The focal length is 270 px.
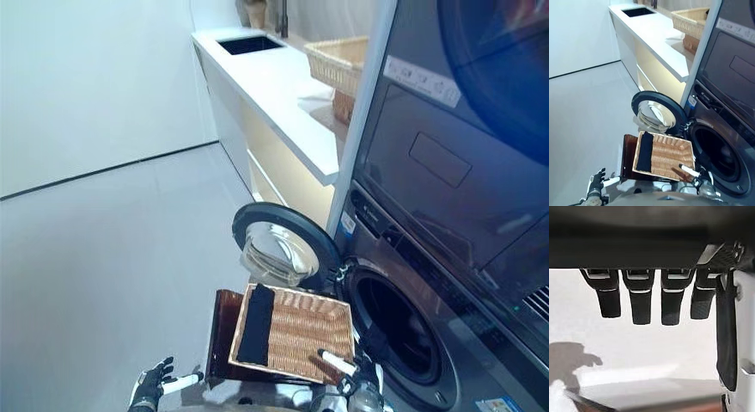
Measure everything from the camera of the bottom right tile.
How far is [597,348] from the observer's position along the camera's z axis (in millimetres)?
646

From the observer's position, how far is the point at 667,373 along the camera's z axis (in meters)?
0.70

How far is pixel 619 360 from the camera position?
65.9 cm

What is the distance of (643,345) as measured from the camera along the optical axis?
70.0 centimetres

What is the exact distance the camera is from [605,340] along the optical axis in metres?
0.66

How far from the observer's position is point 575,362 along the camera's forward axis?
61.2 cm

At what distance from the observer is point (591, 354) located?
2.081 feet
